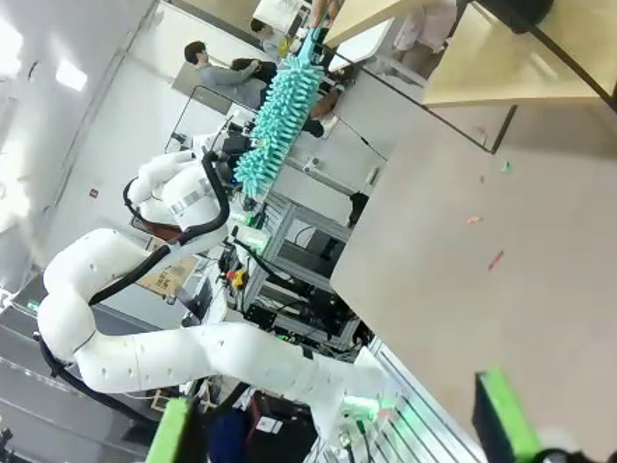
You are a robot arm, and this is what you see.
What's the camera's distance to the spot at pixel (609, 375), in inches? 17.3 inches, roughly.
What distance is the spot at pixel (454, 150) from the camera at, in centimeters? That's 93.1 centimeters.
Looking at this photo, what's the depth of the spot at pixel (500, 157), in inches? 30.8 inches, roughly.
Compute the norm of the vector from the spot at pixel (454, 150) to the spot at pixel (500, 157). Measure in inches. 6.1 inches or so.
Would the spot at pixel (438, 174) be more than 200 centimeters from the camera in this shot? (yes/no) no
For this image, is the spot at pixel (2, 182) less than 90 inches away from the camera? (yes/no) no
